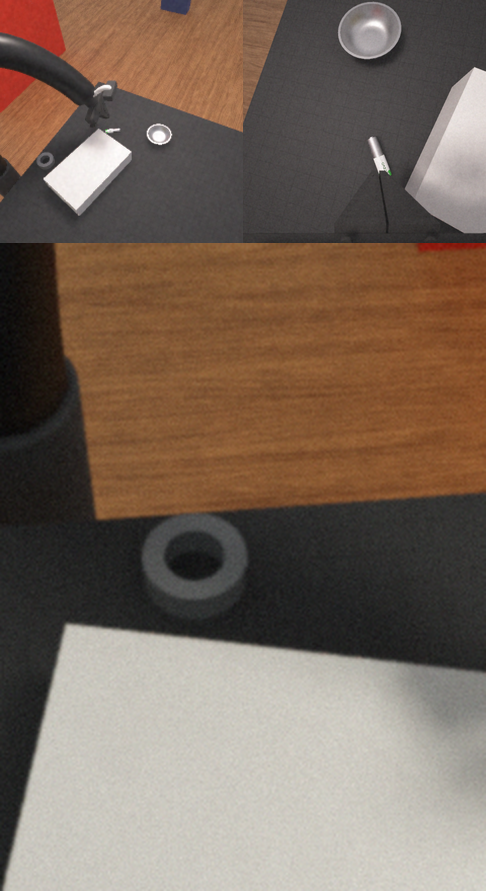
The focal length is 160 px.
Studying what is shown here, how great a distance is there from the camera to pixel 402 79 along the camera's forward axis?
21.6 cm

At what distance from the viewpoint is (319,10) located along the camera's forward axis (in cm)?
25.0

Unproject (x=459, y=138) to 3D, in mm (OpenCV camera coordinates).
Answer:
(87, 16, 144)

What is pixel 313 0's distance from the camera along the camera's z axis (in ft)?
0.837

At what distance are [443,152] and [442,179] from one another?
25mm

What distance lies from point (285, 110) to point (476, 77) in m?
0.237

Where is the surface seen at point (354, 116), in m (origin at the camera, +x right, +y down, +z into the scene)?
(-0.013, -0.007, 0.216)

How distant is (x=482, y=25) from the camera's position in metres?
0.214

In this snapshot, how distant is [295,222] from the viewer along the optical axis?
8.02 inches

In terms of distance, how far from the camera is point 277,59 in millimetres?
246

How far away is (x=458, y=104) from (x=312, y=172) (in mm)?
190

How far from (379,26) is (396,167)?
0.645ft

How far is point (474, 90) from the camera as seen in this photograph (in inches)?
5.87

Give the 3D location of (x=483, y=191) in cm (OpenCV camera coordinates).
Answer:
(10.3, 6.1, 13.5)

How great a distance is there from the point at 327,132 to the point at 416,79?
0.142 metres

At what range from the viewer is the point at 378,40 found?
0.225 metres

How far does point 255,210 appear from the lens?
8.37 inches
